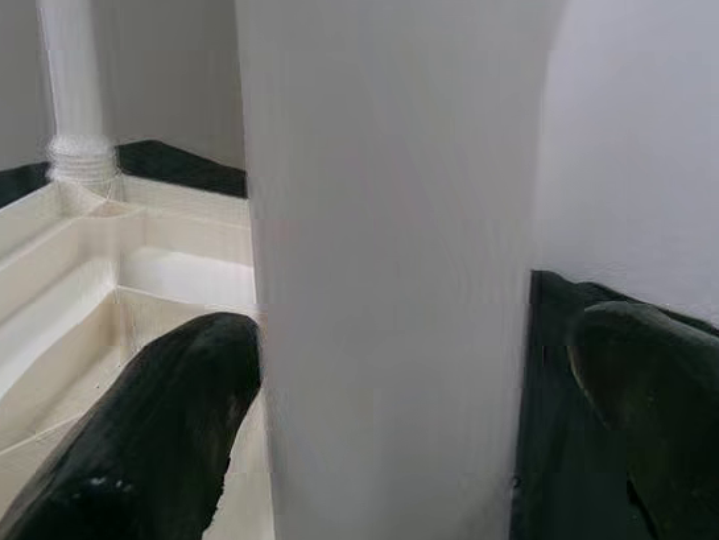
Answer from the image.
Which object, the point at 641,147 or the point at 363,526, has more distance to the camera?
point at 641,147
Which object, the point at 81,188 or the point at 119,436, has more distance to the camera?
point at 81,188
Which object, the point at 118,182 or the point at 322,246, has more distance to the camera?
point at 118,182
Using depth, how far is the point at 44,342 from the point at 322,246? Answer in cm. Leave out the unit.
28.5
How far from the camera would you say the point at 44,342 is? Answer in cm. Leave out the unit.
29.5
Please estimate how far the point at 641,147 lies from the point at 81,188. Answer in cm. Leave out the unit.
43.3
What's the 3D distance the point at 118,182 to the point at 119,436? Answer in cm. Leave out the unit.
44.3
